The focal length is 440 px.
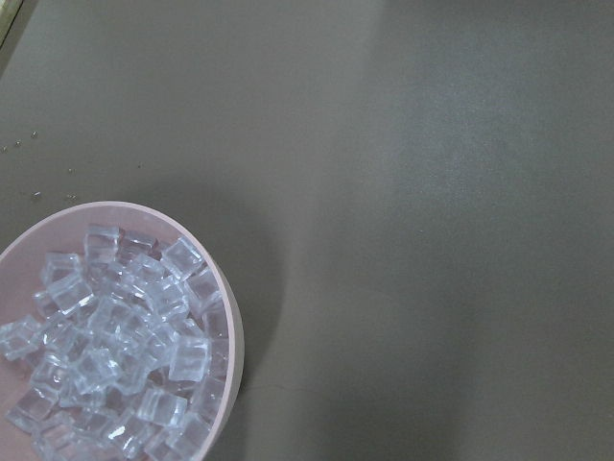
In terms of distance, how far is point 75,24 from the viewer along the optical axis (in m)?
0.481

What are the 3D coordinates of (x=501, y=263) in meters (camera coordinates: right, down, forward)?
(0.144, 0.026, 0.330)

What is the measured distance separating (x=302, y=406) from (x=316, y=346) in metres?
0.045

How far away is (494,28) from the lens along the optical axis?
14.87 inches

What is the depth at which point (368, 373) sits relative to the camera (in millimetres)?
330

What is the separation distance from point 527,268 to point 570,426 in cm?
10.9

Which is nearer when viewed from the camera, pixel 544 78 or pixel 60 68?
pixel 544 78

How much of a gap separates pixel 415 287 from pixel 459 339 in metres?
0.048

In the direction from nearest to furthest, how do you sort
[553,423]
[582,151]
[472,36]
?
[553,423] < [582,151] < [472,36]

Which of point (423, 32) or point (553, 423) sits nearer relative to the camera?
point (553, 423)

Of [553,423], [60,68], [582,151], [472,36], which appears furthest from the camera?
[60,68]

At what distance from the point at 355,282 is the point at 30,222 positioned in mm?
321

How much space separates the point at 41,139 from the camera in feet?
1.480

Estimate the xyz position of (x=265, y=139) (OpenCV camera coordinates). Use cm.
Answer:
(-3.8, -8.0, 39.7)

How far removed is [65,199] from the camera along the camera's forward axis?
0.427 meters

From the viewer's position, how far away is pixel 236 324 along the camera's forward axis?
282 millimetres

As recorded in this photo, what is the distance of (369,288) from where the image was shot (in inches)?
13.61

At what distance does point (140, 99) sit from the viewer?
437 mm

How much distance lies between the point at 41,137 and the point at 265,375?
333 millimetres

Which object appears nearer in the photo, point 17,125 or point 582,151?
point 582,151

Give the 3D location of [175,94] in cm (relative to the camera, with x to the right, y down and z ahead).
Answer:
(-12.9, -13.0, 42.9)

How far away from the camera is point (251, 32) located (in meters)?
0.429

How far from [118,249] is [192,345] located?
0.310ft
